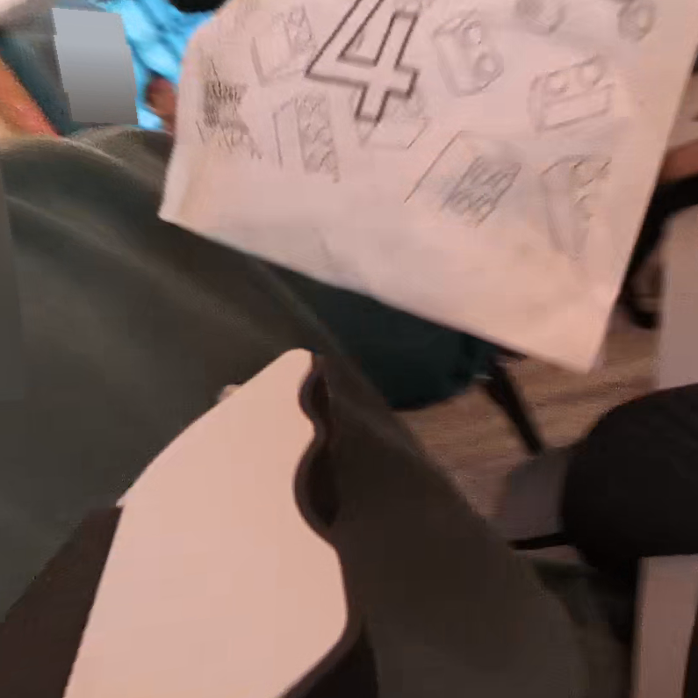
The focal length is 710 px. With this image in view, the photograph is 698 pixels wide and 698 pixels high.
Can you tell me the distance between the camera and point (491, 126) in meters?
0.15

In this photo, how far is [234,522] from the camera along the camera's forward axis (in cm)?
9.1

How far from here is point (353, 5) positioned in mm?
172

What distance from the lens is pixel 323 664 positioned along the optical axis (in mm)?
71

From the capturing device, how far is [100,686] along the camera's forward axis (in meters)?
0.07

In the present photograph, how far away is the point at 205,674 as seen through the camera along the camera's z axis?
0.07 m
